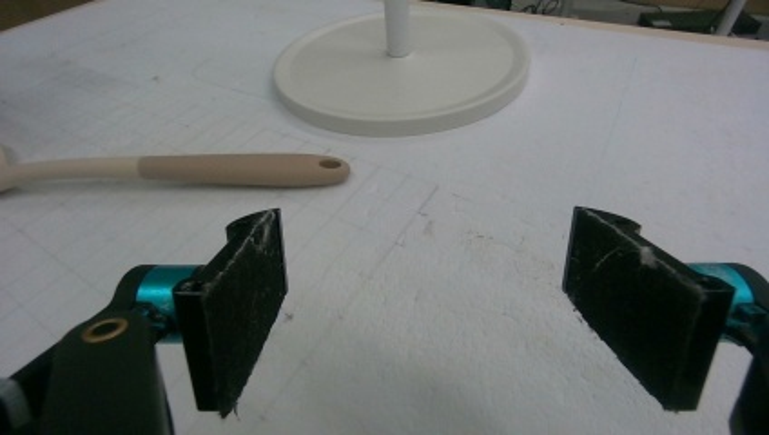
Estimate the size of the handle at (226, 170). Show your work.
Actual span ≈ 12.6 cm
Edge pixels: (138, 170), (349, 170)
Apparent span = 349 − 138 = 211 px
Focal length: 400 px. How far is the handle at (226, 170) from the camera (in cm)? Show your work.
Depth = focal length × actual span ÷ apparent span = 400 × 12.6 ÷ 211 = 23.9 cm
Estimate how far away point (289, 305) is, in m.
0.175
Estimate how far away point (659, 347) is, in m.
0.070
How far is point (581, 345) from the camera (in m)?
0.152
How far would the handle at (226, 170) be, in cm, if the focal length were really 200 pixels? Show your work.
Depth = focal length × actual span ÷ apparent span = 200 × 12.6 ÷ 211 = 11.9 cm
